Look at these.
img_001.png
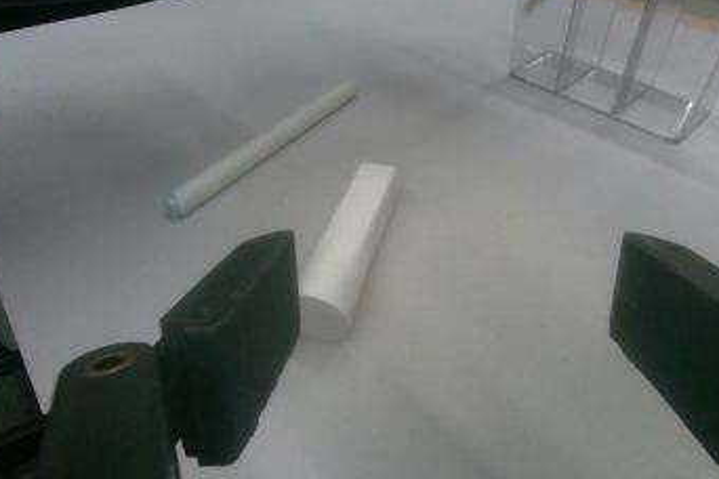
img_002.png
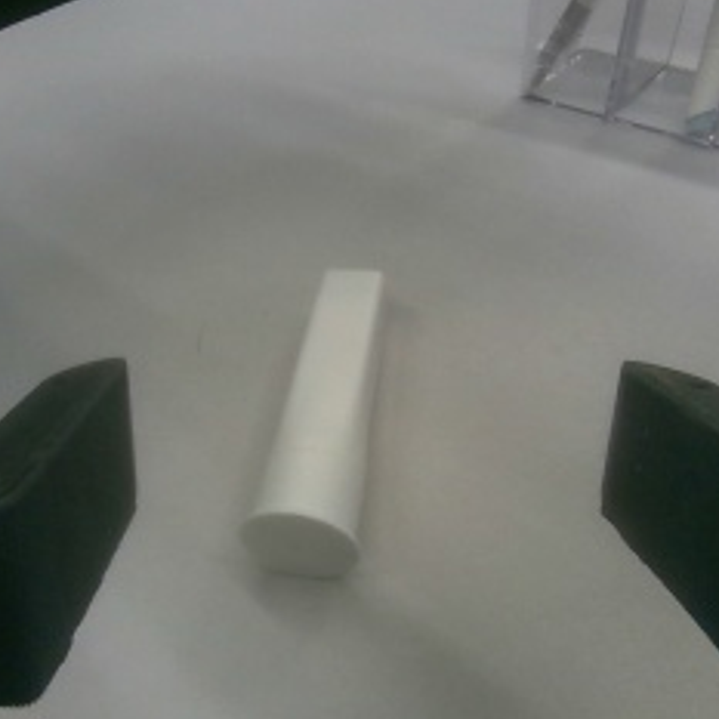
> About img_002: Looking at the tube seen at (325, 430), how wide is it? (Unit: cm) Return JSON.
{"value_cm": 2.2}
